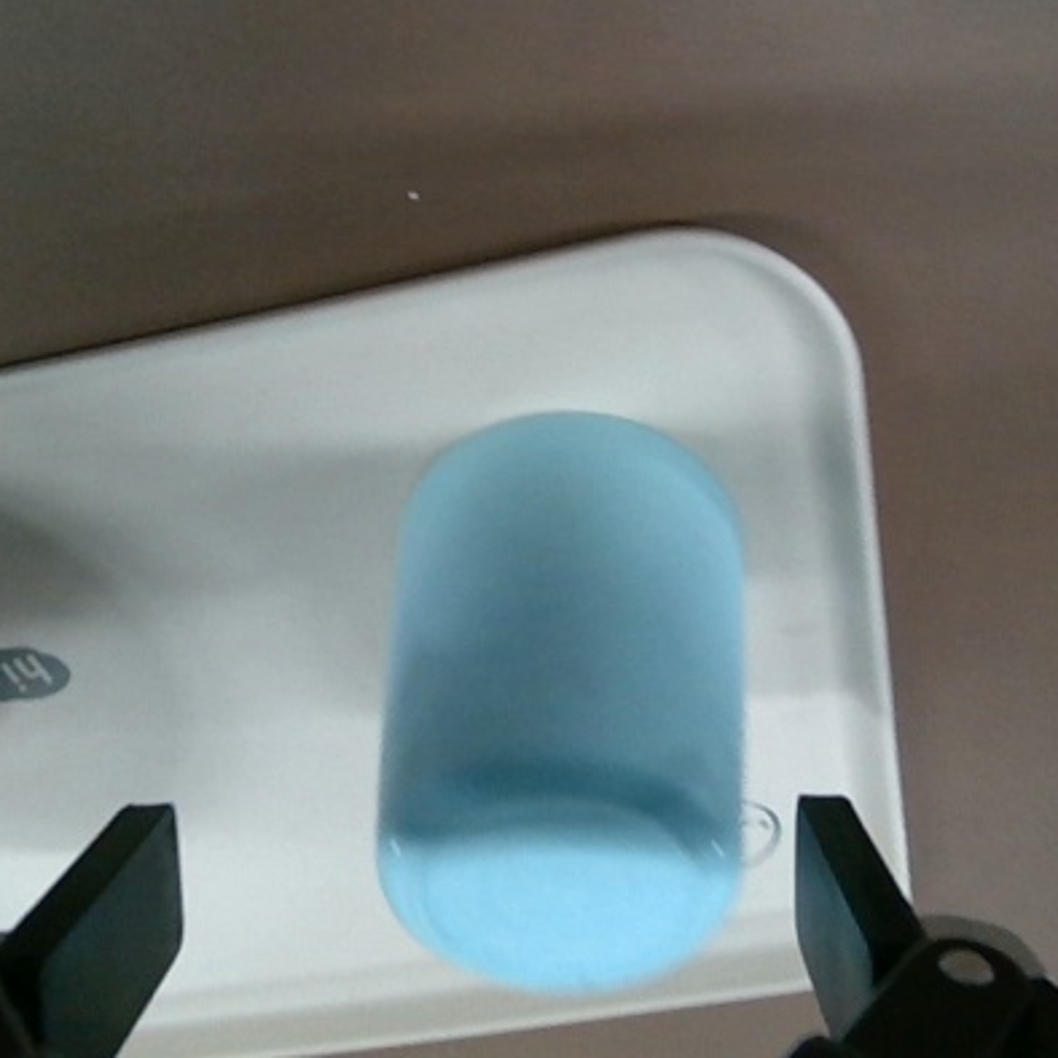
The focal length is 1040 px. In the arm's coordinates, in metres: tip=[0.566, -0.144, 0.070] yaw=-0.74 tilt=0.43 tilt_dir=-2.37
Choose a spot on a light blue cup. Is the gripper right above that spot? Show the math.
Light blue cup: pixel (565, 696)
Where the gripper would land: (493, 818)
Error right in the image ≈ 0.012 m
Error up in the image ≈ 0.026 m
Image right, in the arm's axes = (cos(yaw), sin(yaw)) = (cos(-0.74), sin(-0.74)) = (0.738, -0.674)
Image up, in the arm's axes = (-sin(yaw), cos(yaw)) = (0.674, 0.738)
Move = error right · image right + error up · image up = 0.012 · (0.738, -0.674) + 0.026 · (0.674, 0.738) = (0.026, 0.011) m
New position = tip + move = (0.566, -0.144) + (0.026, 0.011) = (0.592, -0.133) m
Distance to move = √(0.026² + 0.011²) = 0.028 m
Lined up (within 0.02 m)? 0.028 ≥ 0.02, so no
